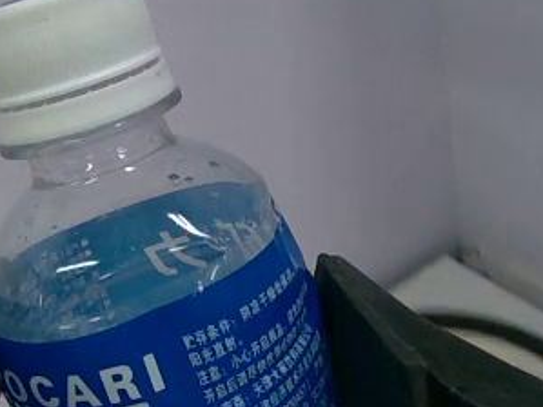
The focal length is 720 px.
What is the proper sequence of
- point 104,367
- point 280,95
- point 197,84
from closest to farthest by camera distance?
point 104,367 < point 197,84 < point 280,95

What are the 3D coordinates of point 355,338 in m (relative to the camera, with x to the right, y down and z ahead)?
(0.013, 0.022, 0.121)

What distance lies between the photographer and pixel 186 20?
23.16 inches

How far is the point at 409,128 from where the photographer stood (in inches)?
30.75

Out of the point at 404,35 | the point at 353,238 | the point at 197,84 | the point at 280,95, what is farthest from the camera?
the point at 353,238

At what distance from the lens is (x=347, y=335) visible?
0.125 m

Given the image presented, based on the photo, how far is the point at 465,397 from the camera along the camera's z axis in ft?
0.266

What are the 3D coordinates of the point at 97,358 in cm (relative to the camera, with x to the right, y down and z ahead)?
(-2.5, 2.2, 10.1)

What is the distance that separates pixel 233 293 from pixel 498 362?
37 millimetres

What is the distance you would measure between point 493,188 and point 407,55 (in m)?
0.180

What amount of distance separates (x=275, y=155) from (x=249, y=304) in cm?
59.0

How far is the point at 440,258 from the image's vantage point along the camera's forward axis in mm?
892

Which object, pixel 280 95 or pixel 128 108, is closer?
pixel 128 108

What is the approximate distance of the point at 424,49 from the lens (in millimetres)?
750

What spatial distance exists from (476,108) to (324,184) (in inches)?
7.00

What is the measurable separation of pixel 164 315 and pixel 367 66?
64.2 centimetres

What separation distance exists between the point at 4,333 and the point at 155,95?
4.5cm

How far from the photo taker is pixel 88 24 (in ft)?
0.353

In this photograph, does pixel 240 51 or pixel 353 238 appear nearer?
pixel 240 51

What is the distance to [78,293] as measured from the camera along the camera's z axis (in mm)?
105

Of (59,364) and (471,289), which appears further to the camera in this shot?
(471,289)

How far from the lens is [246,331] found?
0.107m

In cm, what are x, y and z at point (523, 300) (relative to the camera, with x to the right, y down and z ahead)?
(26.5, 10.2, 79.5)
